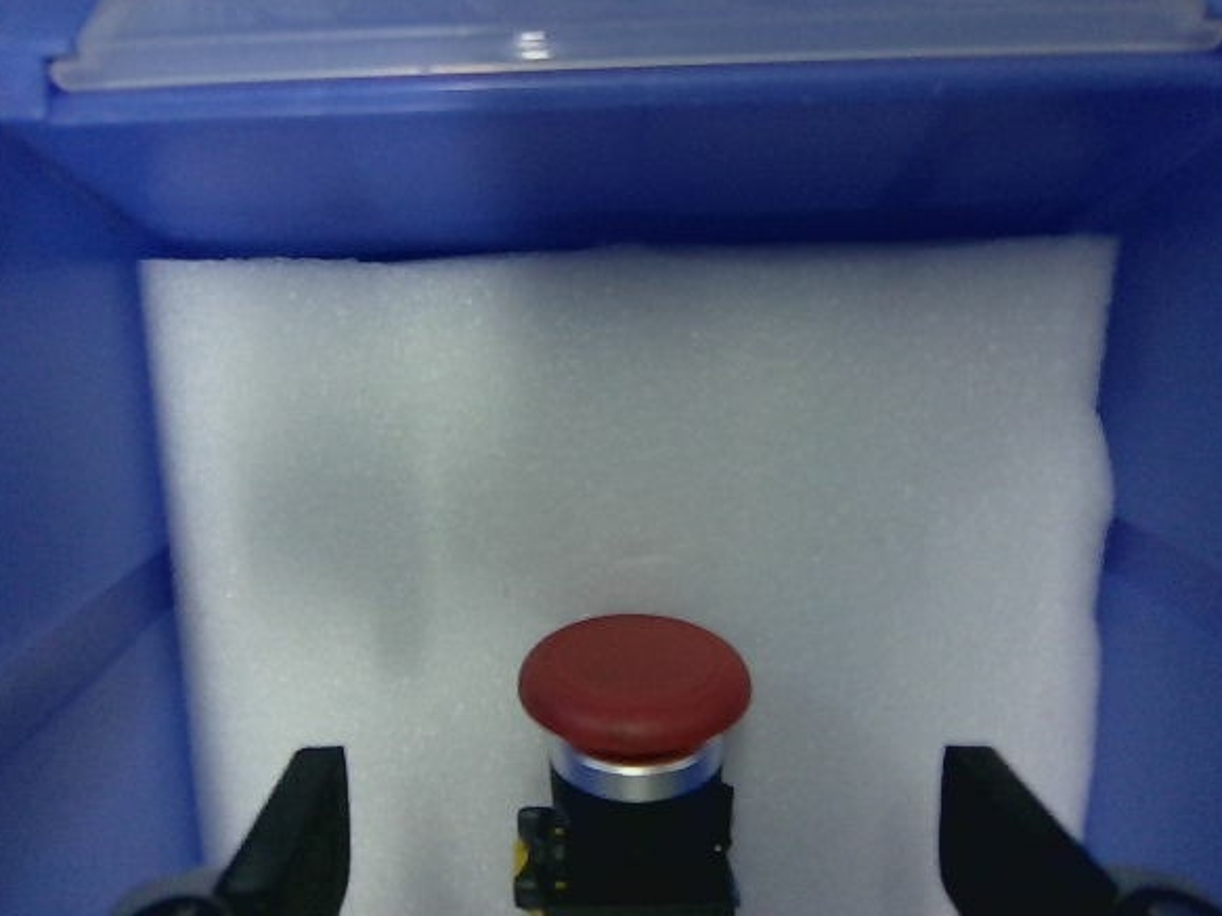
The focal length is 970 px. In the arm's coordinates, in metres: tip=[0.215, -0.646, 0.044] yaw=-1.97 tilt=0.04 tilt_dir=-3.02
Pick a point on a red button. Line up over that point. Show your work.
Red button: at (636, 692)
Going straight down, the gripper lands at: (653, 765)
Error right in the image ≈ -0.003 m
Error up in the image ≈ 0.015 m
Image right, in the arm's axes = (cos(yaw), sin(yaw)) = (cos(-1.97), sin(-1.97)) = (-0.389, -0.921)
Image up, in the arm's axes = (-sin(yaw), cos(yaw)) = (0.921, -0.389)
Move = error right × image right + error up × image up = -0.003 × (-0.389, -0.921) + 0.015 × (0.921, -0.389) = (0.015, -0.003) m
New position = tip + move = (0.215, -0.646) + (0.015, -0.003) = (0.230, -0.649) m
Distance to move = √(0.015² + (-0.003)²) = 0.015 m
Lined up before the move (within 0.02 m)? 0.015 < 0.02, so yes
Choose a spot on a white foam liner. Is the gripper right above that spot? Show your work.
White foam liner: at (636, 416)
Going straight down, the gripper lands at: (653, 765)
Error right in the image ≈ 0.000 m
Error up in the image ≈ 0.055 m
Image right, in the arm's axes = (cos(yaw), sin(yaw)) = (cos(-1.97), sin(-1.97)) = (-0.389, -0.921)
Image up, in the arm's axes = (-sin(yaw), cos(yaw)) = (0.921, -0.389)
Move = error right × image right + error up × image up = 0.000 × (-0.389, -0.921) + 0.055 × (0.921, -0.389) = (0.051, -0.021) m
New position = tip + move = (0.215, -0.646) + (0.051, -0.021) = (0.266, -0.667) m
Distance to move = √(0.051² + (-0.021)²) = 0.055 m
Lined up (within 0.02 m)? 0.055 ≥ 0.02, so no
